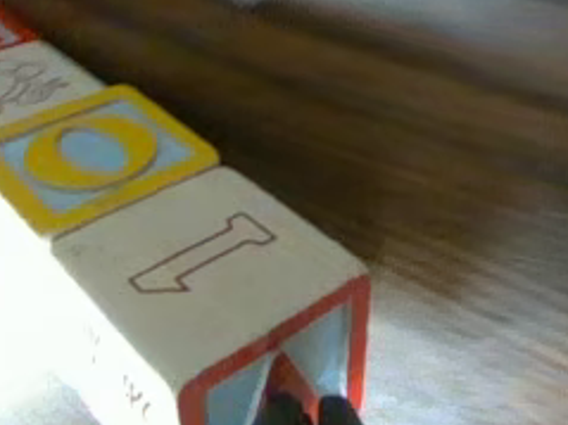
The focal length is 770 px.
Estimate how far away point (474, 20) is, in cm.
8.6
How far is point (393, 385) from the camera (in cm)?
12.3
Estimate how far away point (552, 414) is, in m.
0.101
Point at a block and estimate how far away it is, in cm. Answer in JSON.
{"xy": [222, 316], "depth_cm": 8.9}
